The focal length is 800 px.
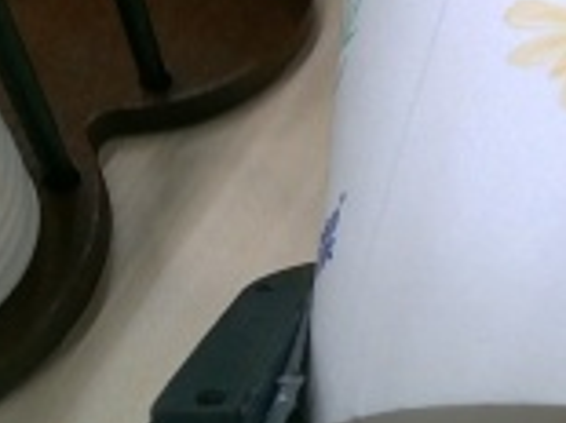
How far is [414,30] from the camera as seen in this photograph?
0.243ft

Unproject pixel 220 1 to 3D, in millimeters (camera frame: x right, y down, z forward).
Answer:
(-16, -60, 244)

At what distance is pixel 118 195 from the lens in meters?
0.217

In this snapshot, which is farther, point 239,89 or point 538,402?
point 239,89

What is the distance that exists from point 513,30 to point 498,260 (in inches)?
0.82

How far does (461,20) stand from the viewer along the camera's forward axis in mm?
70

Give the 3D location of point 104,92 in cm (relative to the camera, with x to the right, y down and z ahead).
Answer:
(-4.4, -3.0, 22.3)

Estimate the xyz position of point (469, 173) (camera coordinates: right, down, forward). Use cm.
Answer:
(1.5, -0.3, 6.4)

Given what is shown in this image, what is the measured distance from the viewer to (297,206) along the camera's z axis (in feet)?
0.695

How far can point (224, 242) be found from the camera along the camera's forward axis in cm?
20.6

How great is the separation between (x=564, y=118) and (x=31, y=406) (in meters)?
0.151

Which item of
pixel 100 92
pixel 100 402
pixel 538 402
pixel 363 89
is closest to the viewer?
pixel 538 402

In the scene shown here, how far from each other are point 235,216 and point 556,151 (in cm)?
15.3

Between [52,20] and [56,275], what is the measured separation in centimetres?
8.3

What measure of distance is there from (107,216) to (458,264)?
0.156 m

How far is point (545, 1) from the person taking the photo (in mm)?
67

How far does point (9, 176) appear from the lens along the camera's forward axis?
0.182 m

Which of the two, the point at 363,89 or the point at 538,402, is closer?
the point at 538,402

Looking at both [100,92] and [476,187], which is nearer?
[476,187]

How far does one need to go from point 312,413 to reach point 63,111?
16.2cm

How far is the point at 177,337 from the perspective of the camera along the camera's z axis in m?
0.191

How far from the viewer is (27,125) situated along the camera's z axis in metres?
0.188

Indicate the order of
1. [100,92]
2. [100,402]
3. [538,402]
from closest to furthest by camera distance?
1. [538,402]
2. [100,402]
3. [100,92]
